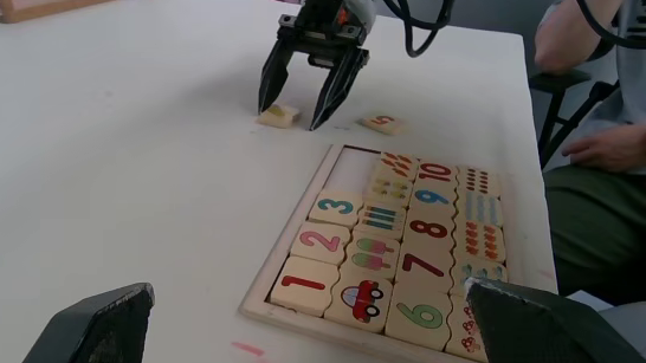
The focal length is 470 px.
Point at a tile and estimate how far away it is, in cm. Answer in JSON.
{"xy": [303, 286], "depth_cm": 23.3}
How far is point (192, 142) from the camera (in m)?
0.356
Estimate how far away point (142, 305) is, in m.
0.093
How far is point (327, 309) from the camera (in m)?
0.221
